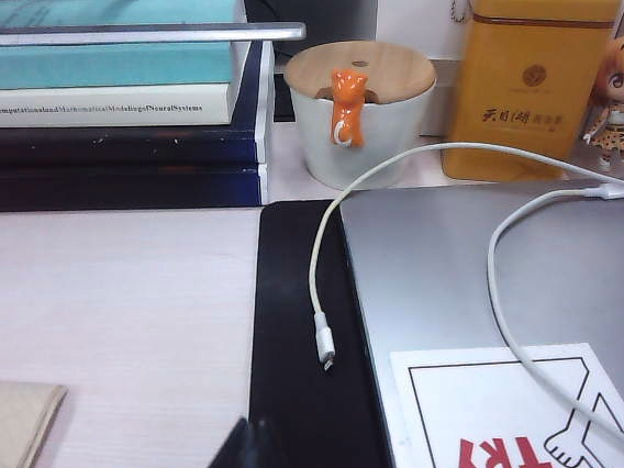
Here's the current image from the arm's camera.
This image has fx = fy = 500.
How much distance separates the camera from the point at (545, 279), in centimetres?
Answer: 27.4 cm
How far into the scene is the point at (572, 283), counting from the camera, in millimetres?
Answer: 272 mm
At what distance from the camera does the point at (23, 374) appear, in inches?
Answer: 9.7 in
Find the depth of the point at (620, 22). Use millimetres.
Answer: 355 mm
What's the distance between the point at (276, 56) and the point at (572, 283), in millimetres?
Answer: 397 mm
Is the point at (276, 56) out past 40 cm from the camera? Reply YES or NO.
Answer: YES
